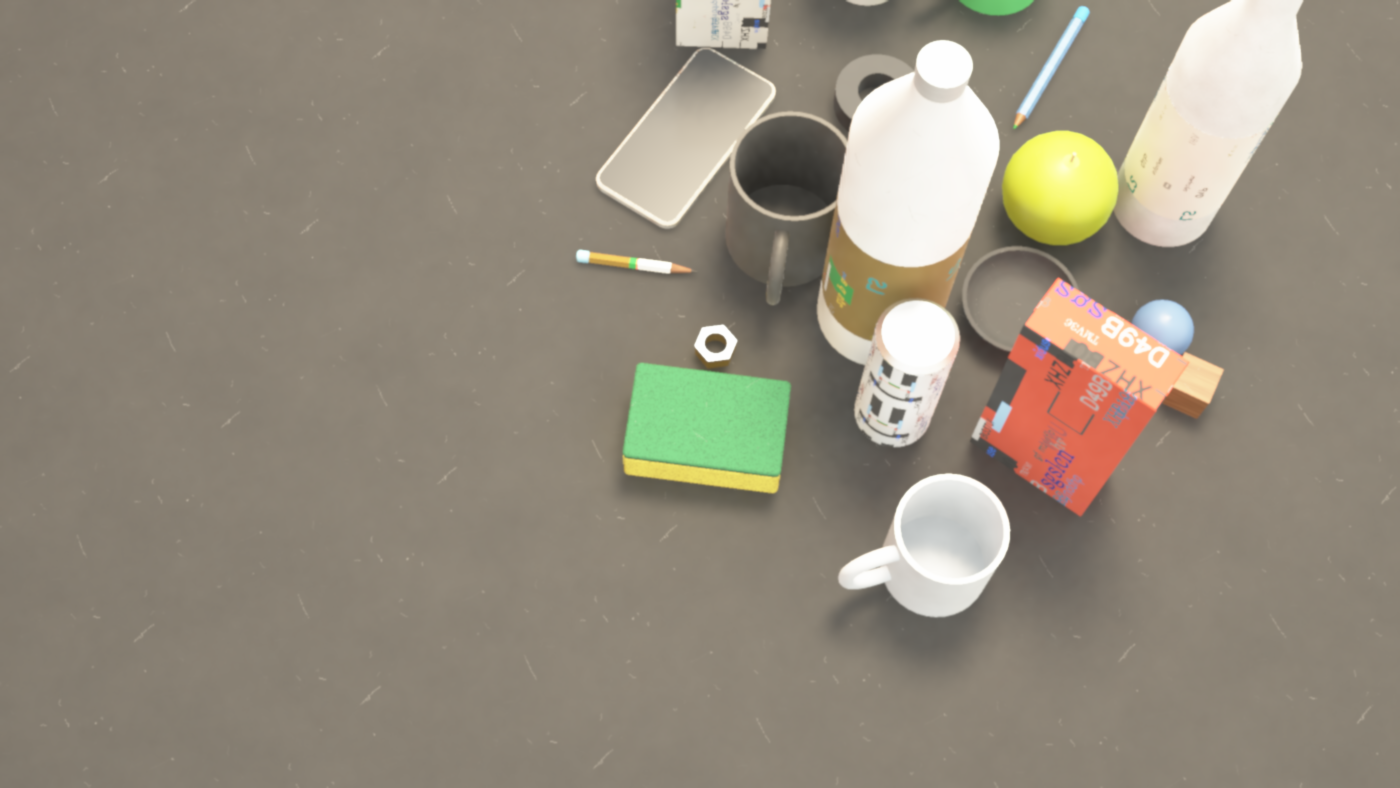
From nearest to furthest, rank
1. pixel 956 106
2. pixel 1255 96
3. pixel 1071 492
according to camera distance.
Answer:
1. pixel 956 106
2. pixel 1255 96
3. pixel 1071 492

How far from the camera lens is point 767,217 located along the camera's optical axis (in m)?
1.113

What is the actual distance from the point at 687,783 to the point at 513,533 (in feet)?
0.671

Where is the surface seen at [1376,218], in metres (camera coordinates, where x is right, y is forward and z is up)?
(0.502, 1.230, 0.130)

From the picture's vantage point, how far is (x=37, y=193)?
121.8cm

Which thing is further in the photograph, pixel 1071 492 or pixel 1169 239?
pixel 1169 239

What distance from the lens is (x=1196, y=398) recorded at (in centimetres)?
114.1

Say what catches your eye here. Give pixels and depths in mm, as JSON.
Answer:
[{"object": "pencil", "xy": [1051, 65], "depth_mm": 1267}, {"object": "bottle", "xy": [906, 196], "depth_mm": 960}]

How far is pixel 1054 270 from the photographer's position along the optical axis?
118.9cm

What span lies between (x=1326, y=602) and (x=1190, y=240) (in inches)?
11.00

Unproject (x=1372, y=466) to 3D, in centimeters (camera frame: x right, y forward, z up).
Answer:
(46.8, 115.3, -5.0)

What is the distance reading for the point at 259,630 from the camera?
109.4cm

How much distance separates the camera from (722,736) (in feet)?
3.519

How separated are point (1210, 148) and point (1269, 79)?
0.072 m

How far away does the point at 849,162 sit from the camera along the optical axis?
0.987 m

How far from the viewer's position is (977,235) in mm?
1218

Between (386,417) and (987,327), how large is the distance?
0.429 m

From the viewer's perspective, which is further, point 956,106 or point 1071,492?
point 1071,492
